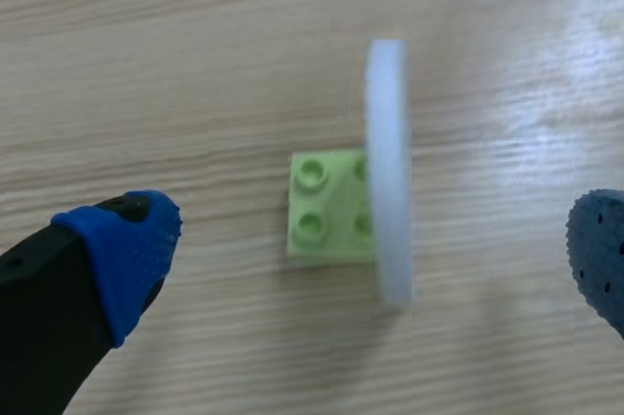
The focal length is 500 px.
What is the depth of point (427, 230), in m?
0.17
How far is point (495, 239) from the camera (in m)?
0.17
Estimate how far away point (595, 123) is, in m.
0.17
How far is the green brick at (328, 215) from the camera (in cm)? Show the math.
Real size: about 3.7 cm
Opposite edges: (327, 151), (330, 263)
Size in pixels = sqrt((330 - 327)^2 + (263 - 151)^2) = 112 px
Distance from the camera = focal length * real size / size in pixels = 500 * 3.7 / 112 = 16.5 cm
